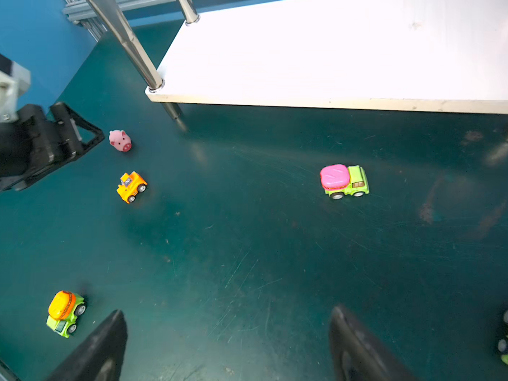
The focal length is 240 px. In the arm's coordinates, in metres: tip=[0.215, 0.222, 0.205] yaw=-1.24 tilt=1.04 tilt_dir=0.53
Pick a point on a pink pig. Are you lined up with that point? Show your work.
Pink pig: pixel (120, 139)
Going straight down, the gripper lands at: (280, 330)
Offset right in the image: about -0.248 m
Offset up in the image: about 0.288 m
Image right, in the arm's axes = (cos(yaw), sin(yaw)) = (cos(-1.24), sin(-1.24)) = (0.325, -0.946)
Image up, in the arm's axes = (-sin(yaw), cos(yaw)) = (0.946, 0.325)
Move = offset right * image right + offset up * image up = -0.248 * (0.325, -0.946) + 0.288 * (0.946, 0.325) = (0.192, 0.328) m
Target = tip + move = (0.215, 0.222) + (0.192, 0.328) = (0.407, 0.550) m
Distance to move = sqrt(0.192^2 + 0.328^2) = 0.380 m
Lined up (within 0.02 m)? 0.380 >= 0.02, so no
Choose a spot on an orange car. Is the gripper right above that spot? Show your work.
Orange car: pixel (132, 186)
Going straight down, the gripper lands at: (280, 330)
Offset right in the image: about -0.204 m
Offset up in the image: about 0.189 m
Image right, in the arm's axes = (cos(yaw), sin(yaw)) = (cos(-1.24), sin(-1.24)) = (0.325, -0.946)
Image up, in the arm's axes = (-sin(yaw), cos(yaw)) = (0.946, 0.325)
Move = offset right * image right + offset up * image up = -0.204 * (0.325, -0.946) + 0.189 * (0.946, 0.325) = (0.112, 0.254) m
Target = tip + move = (0.215, 0.222) + (0.112, 0.254) = (0.327, 0.476) m
Distance to move = sqrt(0.112^2 + 0.254^2) = 0.278 m
Lined up (within 0.02 m)? 0.278 >= 0.02, so no
